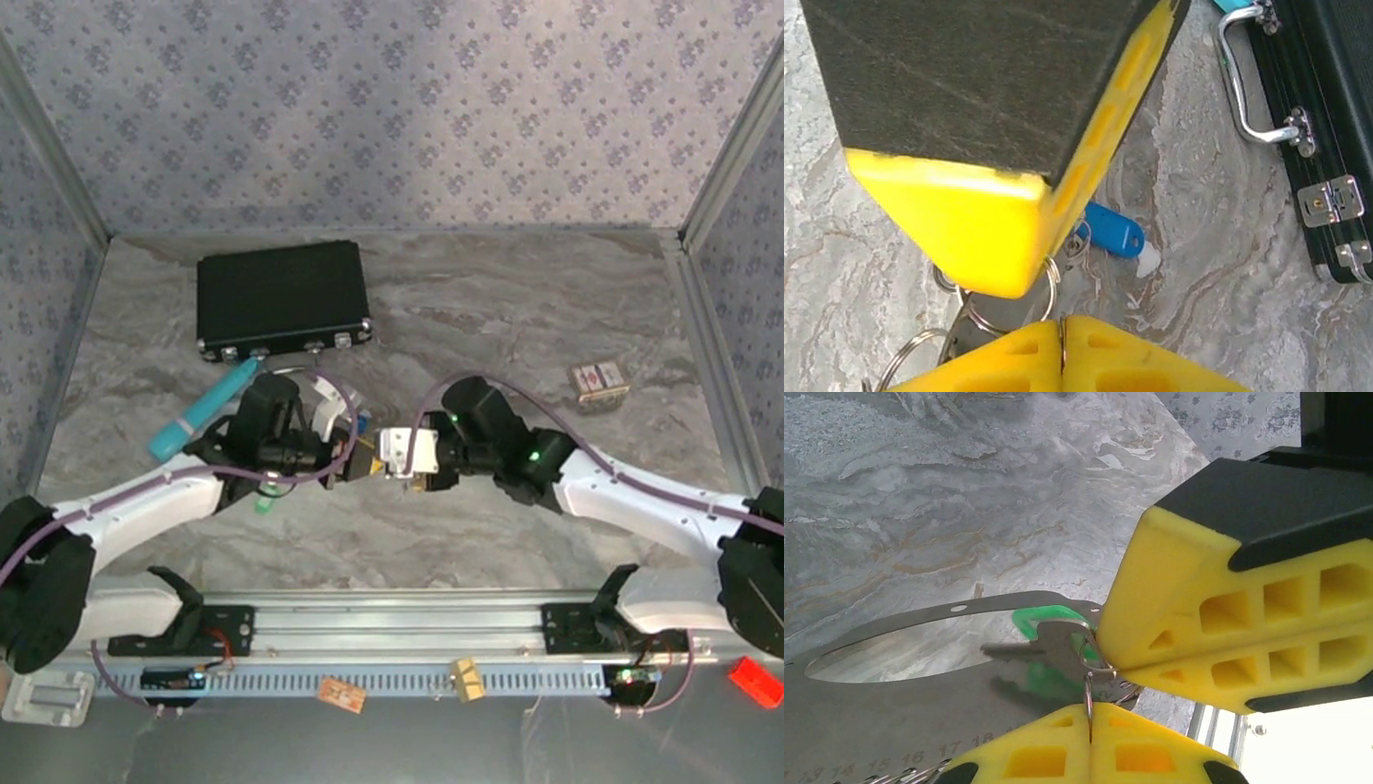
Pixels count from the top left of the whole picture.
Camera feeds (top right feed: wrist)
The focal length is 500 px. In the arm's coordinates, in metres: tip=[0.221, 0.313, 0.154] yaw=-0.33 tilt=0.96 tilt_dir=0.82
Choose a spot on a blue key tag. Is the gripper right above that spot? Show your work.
Blue key tag: pixel (1113, 230)
Spot straight below the gripper: (896, 360)
Gap right in the picture ≈ 0.099 m
Gap up in the picture ≈ 0.062 m
Picture right, in the arm's axes = (cos(yaw), sin(yaw)) = (cos(-0.33), sin(-0.33)) = (0.946, -0.324)
Picture up, in the arm's axes = (-sin(yaw), cos(yaw)) = (0.324, 0.946)
Move = gap right × picture right + gap up × picture up = 0.099 × (0.946, -0.324) + 0.062 × (0.324, 0.946) = (0.114, 0.027) m
New position = tip + move = (0.221, 0.313) + (0.114, 0.027) = (0.335, 0.340) m
Distance to move = √(0.114² + 0.027²) = 0.117 m
Lined up (within 0.02 m)? 0.117 ≥ 0.02, so no
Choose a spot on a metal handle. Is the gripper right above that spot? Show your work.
Metal handle: pixel (1239, 92)
Spot straight below the gripper: (896, 360)
Gap right in the picture ≈ 0.214 m
Gap up in the picture ≈ 0.174 m
Picture right, in the arm's axes = (cos(yaw), sin(yaw)) = (cos(-0.33), sin(-0.33)) = (0.946, -0.324)
Picture up, in the arm's axes = (-sin(yaw), cos(yaw)) = (0.324, 0.946)
Move = gap right × picture right + gap up × picture up = 0.214 × (0.946, -0.324) + 0.174 × (0.324, 0.946) = (0.259, 0.095) m
New position = tip + move = (0.221, 0.313) + (0.259, 0.095) = (0.480, 0.408) m
Distance to move = √(0.259² + 0.095²) = 0.276 m
Lined up (within 0.02 m)? 0.276 ≥ 0.02, so no
